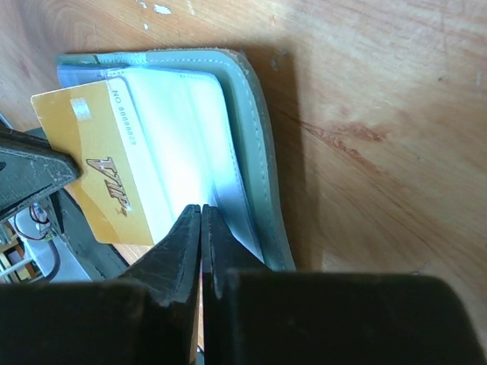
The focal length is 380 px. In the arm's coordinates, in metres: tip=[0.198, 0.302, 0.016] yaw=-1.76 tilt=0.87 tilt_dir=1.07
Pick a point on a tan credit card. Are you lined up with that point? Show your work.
Tan credit card: pixel (88, 130)
Going straight down, the gripper lands at: (214, 203)
Error right in the picture ≈ -0.061 m
Error up in the picture ≈ 0.016 m
Picture right, in the arm's axes = (cos(yaw), sin(yaw)) = (cos(-1.76), sin(-1.76)) = (-0.188, -0.982)
Picture up, in the arm's axes = (-sin(yaw), cos(yaw)) = (0.982, -0.188)
Move = error right * picture right + error up * picture up = -0.061 * (-0.188, -0.982) + 0.016 * (0.982, -0.188) = (0.027, 0.057) m
New position = tip + move = (0.198, 0.302) + (0.027, 0.057) = (0.225, 0.359) m
Distance to move = sqrt(0.027^2 + 0.057^2) = 0.063 m
Lined up (within 0.02 m)? 0.063 >= 0.02, so no
